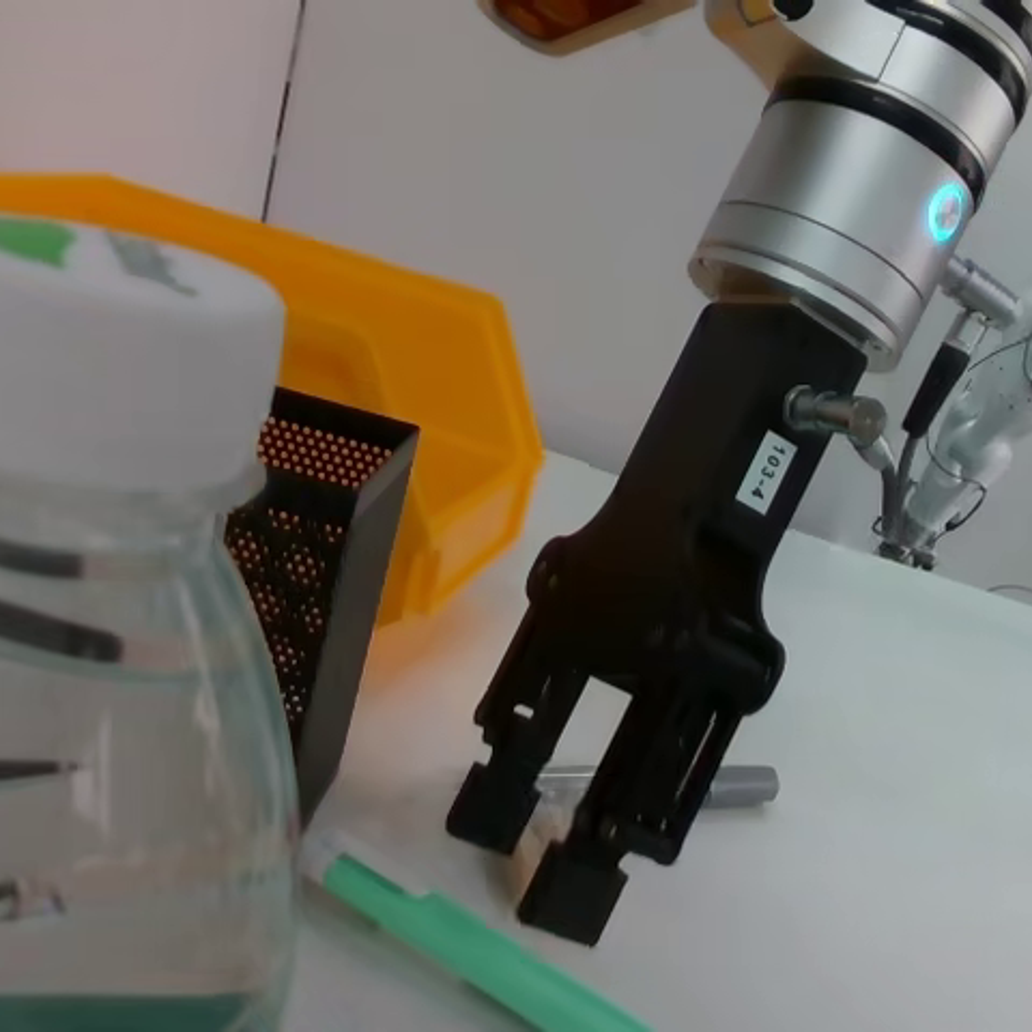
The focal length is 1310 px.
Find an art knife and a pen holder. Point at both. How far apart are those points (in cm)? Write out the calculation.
Art knife: pixel (467, 944), depth ≈ 31.4 cm
Pen holder: pixel (325, 560), depth ≈ 30.2 cm
Offset across the image ≈ 9.7 cm
Depth offset = 31.4 − 30.2 = 1.2 cm
Total distance = √(offset across the image² + depth offset²) = √(9.7² + 1.2²) = 9.8 cm
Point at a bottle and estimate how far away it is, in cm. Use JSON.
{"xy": [99, 643], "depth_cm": 11.9}
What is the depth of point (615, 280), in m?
0.801
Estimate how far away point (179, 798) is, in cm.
12.6
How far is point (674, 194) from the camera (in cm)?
78.3
